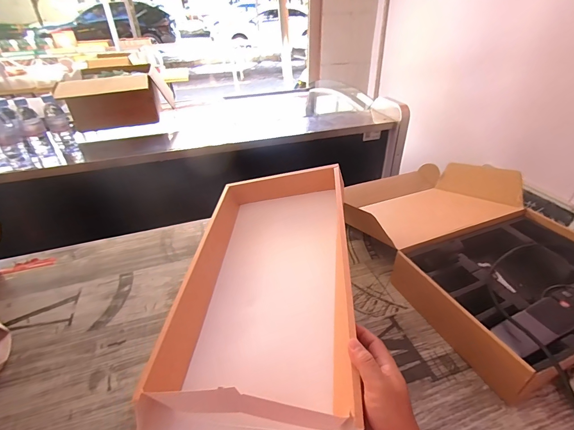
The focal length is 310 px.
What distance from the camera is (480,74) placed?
143.1 centimetres

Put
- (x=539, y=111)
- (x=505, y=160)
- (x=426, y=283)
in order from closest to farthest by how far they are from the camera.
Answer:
1. (x=426, y=283)
2. (x=539, y=111)
3. (x=505, y=160)

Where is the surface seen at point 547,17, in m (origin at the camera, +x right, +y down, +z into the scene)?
(0.963, -0.733, 1.138)

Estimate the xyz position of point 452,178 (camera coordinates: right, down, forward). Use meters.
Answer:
(0.456, -0.101, 0.846)

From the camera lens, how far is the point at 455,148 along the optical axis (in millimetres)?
1627

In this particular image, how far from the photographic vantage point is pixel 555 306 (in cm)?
48.6

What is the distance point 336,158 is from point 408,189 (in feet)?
1.666

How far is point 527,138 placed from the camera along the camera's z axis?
4.346ft

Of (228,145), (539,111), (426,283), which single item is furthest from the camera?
(539,111)

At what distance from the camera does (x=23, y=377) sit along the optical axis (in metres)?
0.487

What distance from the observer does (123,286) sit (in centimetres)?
63.8

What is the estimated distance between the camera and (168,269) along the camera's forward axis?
2.213ft

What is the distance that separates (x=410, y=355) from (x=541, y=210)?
3.775ft

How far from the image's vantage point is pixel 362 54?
218.6 cm

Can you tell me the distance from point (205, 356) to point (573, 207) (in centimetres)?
139.7

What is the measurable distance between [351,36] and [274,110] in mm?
751

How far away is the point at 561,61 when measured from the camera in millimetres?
1139

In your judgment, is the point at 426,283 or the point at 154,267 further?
the point at 154,267

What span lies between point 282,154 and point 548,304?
3.202ft

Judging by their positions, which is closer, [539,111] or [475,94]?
[539,111]

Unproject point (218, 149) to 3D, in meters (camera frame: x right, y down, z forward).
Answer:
(-0.243, -0.233, 1.092)

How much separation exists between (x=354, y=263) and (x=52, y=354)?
579 millimetres

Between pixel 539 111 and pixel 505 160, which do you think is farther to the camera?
pixel 505 160
